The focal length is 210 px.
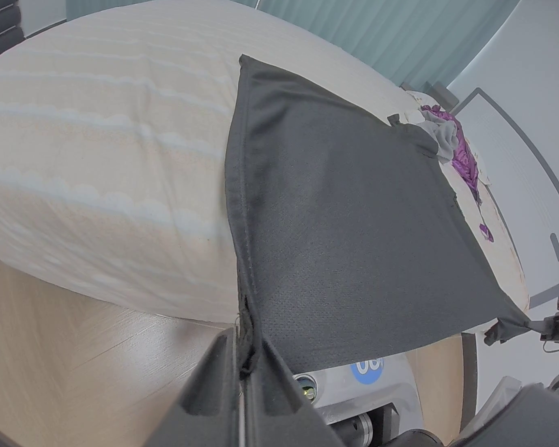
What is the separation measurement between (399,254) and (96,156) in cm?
31.9

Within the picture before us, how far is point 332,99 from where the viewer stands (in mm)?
363

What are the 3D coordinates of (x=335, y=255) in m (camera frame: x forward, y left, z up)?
(0.182, -0.049, -0.028)

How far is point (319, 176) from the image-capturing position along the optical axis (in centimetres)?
22.4

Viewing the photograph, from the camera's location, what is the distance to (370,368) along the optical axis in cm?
33.1

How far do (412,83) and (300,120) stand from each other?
204.3 centimetres

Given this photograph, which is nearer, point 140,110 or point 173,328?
point 140,110

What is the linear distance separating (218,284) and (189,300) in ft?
0.267

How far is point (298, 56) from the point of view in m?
0.493

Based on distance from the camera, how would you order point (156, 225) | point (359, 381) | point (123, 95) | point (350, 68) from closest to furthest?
point (156, 225) < point (123, 95) < point (359, 381) < point (350, 68)

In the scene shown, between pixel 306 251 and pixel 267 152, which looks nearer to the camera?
pixel 306 251

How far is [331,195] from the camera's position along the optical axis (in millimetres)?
219

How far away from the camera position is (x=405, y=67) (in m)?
1.399

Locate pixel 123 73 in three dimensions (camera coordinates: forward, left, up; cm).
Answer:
(18.1, 18.5, 19.0)

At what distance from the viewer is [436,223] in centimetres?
32.7

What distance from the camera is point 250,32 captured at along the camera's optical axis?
475 millimetres

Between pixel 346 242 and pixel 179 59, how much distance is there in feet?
1.132

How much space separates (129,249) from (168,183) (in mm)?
68

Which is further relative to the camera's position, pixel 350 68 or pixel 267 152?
pixel 350 68

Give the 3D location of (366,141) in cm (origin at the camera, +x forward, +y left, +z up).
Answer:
(33.1, -14.7, 13.4)

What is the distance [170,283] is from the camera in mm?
197

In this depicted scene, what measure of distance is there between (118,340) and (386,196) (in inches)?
23.93

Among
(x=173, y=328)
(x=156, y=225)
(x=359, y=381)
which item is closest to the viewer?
(x=156, y=225)
